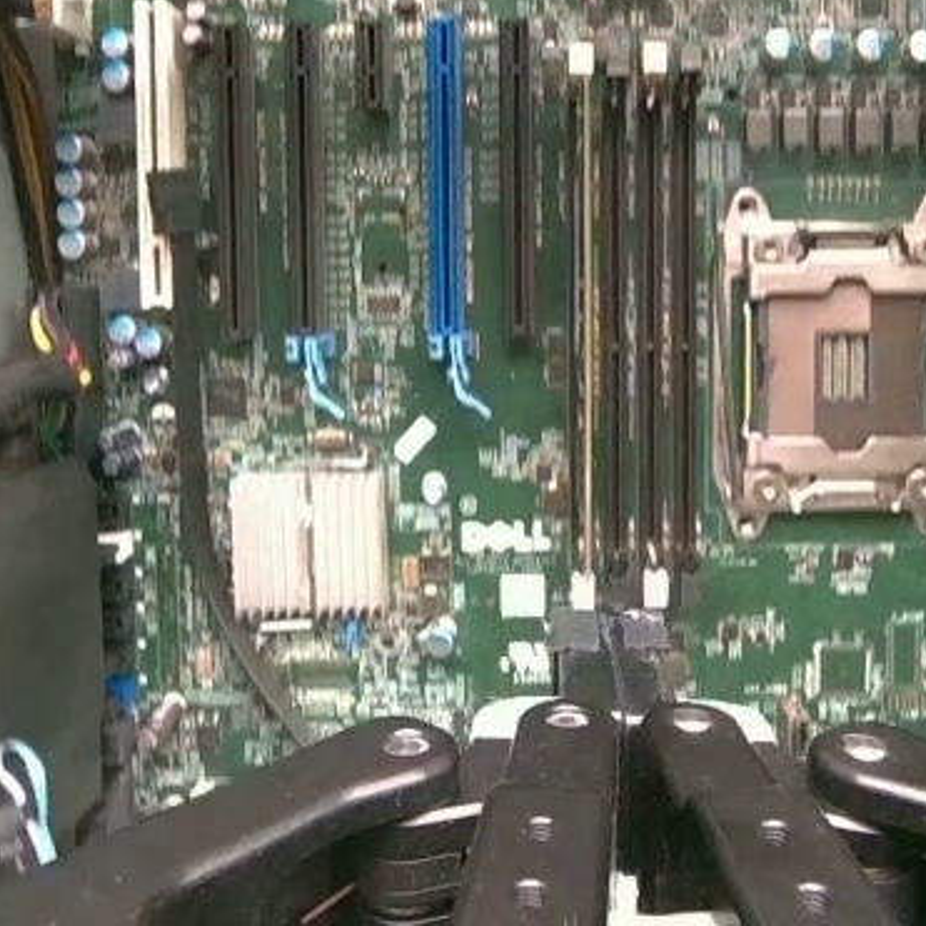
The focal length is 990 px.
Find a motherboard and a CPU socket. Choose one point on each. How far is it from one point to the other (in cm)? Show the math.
Motherboard: at (615, 295), depth ≈ 28.9 cm
CPU socket: at (842, 350), depth ≈ 28.8 cm
Gap in the image plane ≈ 6.9 cm
Depth gap = 28.9 - 28.8 = 0.1 cm
Distance = √(gap in the image plane² + depth gap²) = √(6.9² + 0.1²) = 6.9 cm
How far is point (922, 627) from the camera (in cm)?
29.6
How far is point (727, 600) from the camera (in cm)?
29.6
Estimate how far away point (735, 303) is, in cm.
29.0
